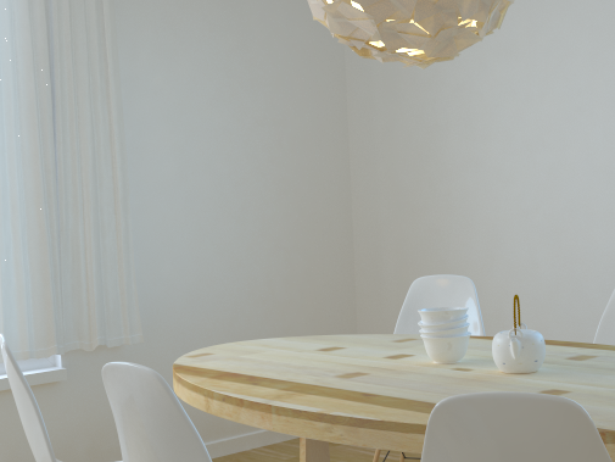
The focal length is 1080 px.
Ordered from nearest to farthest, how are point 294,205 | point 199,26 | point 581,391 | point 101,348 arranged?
point 581,391
point 101,348
point 199,26
point 294,205

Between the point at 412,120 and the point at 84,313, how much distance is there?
6.16 feet

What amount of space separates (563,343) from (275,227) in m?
2.39

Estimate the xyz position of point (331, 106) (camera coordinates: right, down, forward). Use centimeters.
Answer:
(13, -67, 580)

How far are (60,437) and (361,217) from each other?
75.8 inches

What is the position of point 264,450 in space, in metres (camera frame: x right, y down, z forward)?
(-0.20, 1.07, 5.41)

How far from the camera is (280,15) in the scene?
5586 mm

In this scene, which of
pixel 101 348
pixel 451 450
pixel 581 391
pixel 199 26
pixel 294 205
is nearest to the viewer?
pixel 451 450

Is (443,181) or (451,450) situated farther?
(443,181)

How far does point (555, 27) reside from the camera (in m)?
4.72

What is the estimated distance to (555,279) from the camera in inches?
189

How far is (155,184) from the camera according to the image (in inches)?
202

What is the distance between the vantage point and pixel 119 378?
237cm

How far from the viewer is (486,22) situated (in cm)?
289

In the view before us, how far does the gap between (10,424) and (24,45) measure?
5.21 feet

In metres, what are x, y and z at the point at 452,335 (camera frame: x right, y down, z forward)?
(0.42, 0.30, 3.12)

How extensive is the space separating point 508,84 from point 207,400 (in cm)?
257

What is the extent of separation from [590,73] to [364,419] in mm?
2634

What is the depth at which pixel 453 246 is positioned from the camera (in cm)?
530

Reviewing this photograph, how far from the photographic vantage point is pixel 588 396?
2538 millimetres

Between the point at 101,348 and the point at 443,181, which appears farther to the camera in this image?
the point at 443,181

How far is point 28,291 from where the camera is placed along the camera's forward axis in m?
4.63

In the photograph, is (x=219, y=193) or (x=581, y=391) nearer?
(x=581, y=391)
